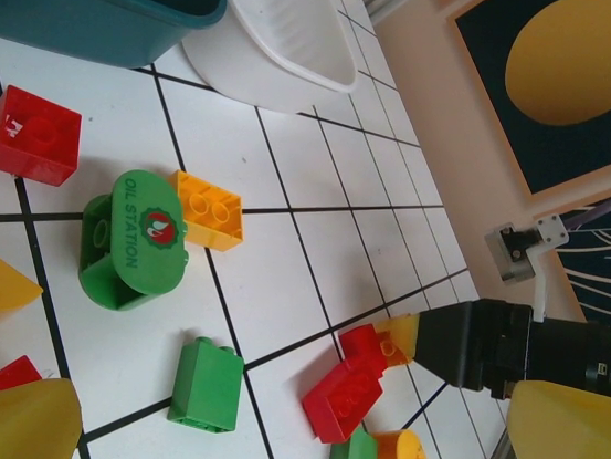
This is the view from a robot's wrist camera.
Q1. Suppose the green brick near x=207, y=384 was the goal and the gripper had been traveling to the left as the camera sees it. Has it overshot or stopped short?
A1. Stopped short.

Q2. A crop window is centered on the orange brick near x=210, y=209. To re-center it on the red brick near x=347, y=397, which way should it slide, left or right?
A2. Right.

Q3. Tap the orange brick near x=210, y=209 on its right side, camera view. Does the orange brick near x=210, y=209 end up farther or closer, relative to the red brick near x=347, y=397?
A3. Farther.

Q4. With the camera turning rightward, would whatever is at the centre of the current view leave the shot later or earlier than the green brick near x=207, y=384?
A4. Later.

